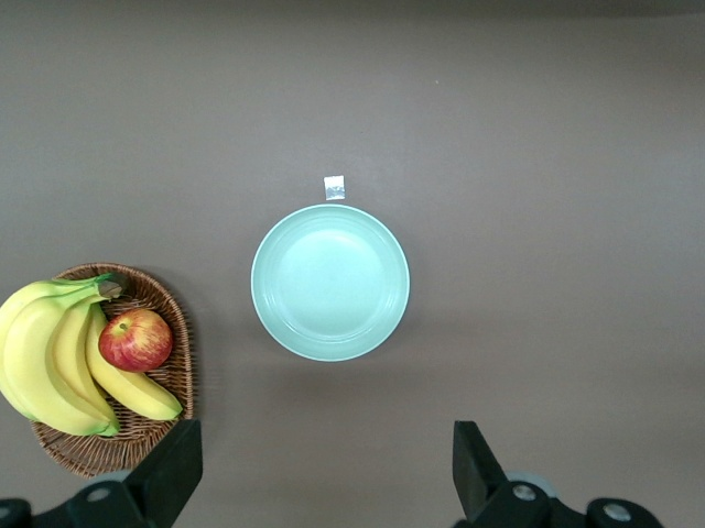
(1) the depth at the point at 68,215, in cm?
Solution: roughly 53.3 centimeters
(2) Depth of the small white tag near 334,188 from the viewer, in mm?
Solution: roughly 538 millimeters
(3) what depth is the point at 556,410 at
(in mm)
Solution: roughly 575 millimeters
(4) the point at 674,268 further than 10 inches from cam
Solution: yes
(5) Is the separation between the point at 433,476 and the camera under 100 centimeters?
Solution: yes
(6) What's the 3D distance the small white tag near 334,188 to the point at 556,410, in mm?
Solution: roughly 421 millimeters
